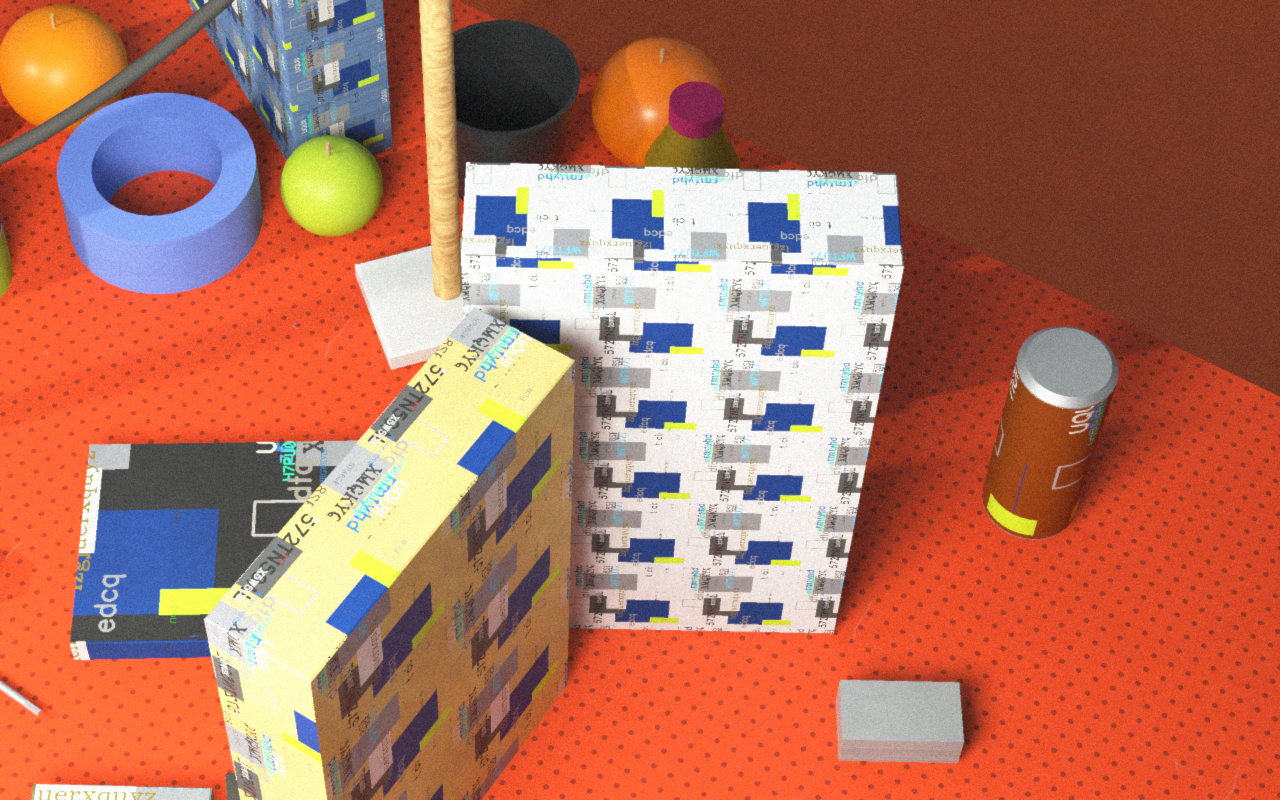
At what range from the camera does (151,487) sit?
1.393 metres

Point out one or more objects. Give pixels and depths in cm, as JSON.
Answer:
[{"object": "can", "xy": [1049, 431], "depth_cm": 132.7}]

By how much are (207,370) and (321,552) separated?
1.428ft

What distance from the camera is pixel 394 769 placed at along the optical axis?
3.809 ft

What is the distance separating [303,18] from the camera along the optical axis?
1439mm

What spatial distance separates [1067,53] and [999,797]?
1.632 metres

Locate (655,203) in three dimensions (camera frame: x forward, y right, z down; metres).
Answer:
(1.131, 0.007, -0.087)

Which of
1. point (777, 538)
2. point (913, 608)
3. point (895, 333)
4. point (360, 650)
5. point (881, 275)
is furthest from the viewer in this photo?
point (895, 333)

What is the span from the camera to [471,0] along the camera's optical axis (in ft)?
9.287

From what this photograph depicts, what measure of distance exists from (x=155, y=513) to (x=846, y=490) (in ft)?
1.269

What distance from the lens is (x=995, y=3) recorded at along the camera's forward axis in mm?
2857

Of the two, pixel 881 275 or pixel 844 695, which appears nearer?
pixel 881 275

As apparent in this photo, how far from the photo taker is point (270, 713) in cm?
106.4

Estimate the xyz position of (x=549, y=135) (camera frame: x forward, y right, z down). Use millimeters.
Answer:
(1477, -53, -154)

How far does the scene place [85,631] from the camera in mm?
1339

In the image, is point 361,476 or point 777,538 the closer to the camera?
point 361,476

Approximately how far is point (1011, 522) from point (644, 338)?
0.330m

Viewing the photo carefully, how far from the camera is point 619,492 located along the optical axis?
49.72 inches
